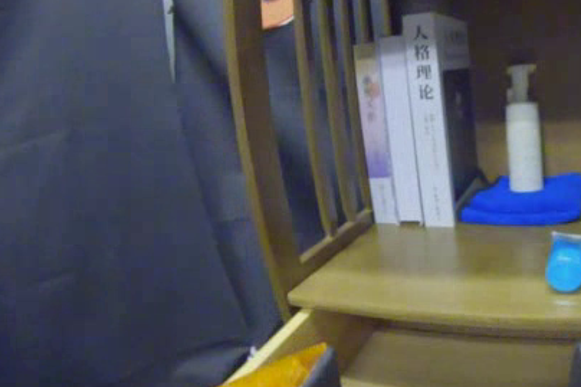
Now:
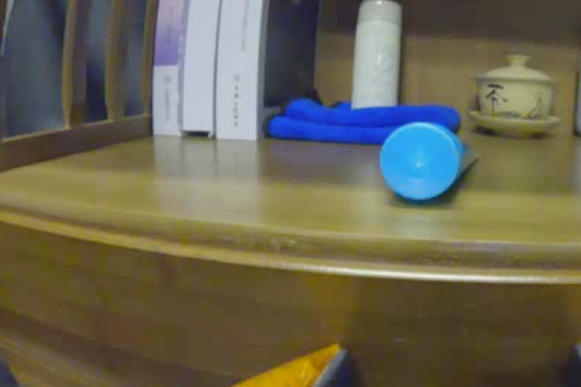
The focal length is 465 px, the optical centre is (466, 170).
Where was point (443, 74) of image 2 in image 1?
[573, 146]
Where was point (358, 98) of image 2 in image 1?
[515, 179]
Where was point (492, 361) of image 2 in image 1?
out of view
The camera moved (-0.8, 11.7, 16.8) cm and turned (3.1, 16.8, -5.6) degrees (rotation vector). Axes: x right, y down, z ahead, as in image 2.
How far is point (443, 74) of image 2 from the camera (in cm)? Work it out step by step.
Match in image 1: (573, 146)
Lens distortion: too large to triangulate
Depth ≈ 46.3 cm
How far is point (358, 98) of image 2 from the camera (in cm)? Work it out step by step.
Match in image 1: (515, 179)
Lens distortion: too large to triangulate
Depth ≈ 41.3 cm
